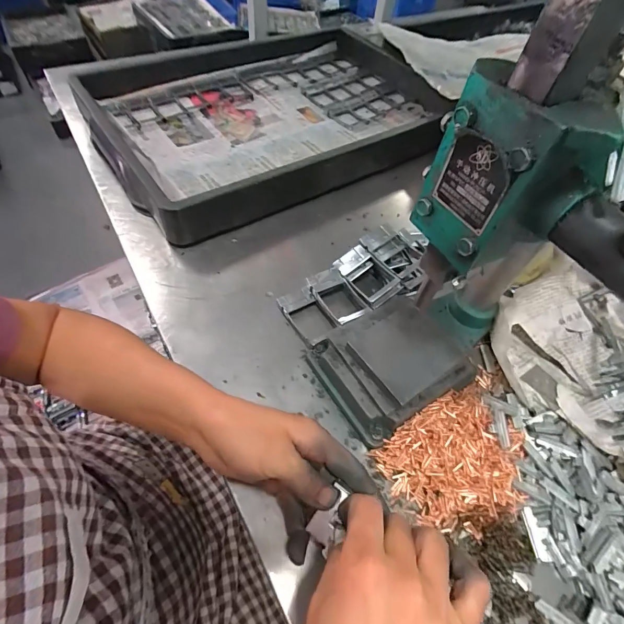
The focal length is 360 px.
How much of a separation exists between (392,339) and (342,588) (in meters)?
0.20

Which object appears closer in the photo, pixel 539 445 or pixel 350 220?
pixel 539 445

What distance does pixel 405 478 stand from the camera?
299 millimetres

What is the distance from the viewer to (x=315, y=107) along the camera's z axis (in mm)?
625

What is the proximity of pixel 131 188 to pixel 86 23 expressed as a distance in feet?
7.06

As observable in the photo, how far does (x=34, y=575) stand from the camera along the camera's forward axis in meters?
0.18

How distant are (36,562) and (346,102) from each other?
2.235 ft

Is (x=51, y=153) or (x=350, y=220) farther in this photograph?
(x=51, y=153)

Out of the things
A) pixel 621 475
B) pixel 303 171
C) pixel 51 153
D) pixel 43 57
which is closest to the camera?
pixel 621 475

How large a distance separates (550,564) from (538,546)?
1.4cm

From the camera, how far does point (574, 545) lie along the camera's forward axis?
0.28m

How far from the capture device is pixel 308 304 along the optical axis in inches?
15.16

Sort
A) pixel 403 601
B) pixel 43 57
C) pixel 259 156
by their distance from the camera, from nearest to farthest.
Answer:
pixel 403 601 → pixel 259 156 → pixel 43 57

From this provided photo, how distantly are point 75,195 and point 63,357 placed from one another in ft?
4.89

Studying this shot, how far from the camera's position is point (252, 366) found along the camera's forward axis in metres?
0.35

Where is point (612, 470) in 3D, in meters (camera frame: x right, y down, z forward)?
(0.264, 0.139, 0.317)

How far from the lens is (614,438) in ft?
1.04

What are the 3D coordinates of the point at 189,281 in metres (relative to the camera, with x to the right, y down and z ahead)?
(-0.136, -0.034, 0.401)

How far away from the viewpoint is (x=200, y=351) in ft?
1.18

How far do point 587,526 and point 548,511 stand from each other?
0.088ft

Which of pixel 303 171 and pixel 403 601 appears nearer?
pixel 403 601

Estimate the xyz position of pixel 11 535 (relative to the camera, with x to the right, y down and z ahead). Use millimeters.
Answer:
(-157, 116, 188)

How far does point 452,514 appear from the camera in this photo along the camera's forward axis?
0.940 ft
